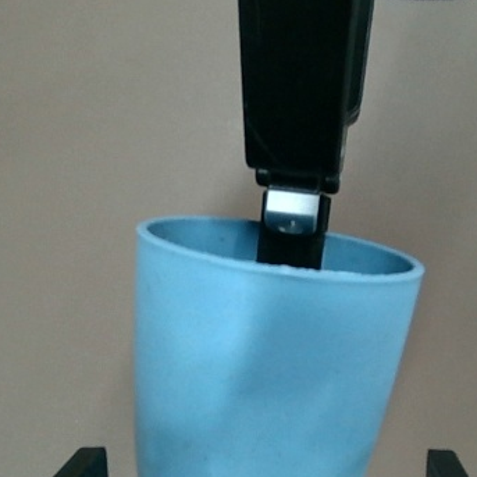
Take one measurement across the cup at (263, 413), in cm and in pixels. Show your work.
Real size ≈ 7.8 cm
Opposite edges: (135, 410), (382, 416)
Apparent size = √((382 - 135)² + (416 - 410)²) = 247 px
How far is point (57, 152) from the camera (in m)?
0.517
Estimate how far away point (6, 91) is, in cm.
52.2
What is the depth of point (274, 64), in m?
0.167
